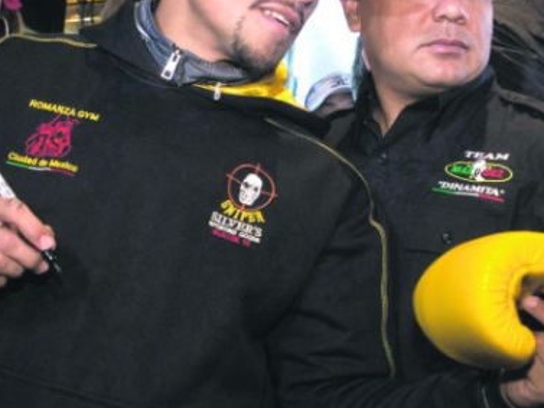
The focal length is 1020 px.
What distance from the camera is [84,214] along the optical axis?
135cm

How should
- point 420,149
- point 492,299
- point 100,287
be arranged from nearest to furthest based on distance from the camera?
point 492,299, point 100,287, point 420,149

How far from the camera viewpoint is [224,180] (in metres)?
1.39

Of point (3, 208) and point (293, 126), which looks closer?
point (3, 208)

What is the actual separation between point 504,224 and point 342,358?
0.34m

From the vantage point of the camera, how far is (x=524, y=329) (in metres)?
1.14

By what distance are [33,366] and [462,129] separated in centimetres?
80

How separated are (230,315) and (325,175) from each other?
25cm

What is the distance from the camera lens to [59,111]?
1437 mm

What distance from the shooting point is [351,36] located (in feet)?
14.8

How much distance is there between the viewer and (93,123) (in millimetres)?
1420

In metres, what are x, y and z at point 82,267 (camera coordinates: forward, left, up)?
(1.33, 0.24, -0.08)

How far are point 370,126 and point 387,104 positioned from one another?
5 cm

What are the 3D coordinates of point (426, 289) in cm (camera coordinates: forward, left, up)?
(123, -18, -10)

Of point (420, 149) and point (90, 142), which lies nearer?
point (90, 142)

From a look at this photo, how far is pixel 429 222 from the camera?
159 cm

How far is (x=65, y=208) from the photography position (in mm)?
1355

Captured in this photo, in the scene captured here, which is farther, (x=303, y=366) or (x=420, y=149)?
(x=420, y=149)

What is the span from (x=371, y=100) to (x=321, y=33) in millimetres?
2700

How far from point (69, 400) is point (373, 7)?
0.92 m

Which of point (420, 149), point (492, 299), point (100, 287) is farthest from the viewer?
point (420, 149)

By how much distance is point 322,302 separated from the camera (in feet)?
4.66

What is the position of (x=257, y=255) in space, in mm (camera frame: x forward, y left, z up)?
(1372, 19, -69)
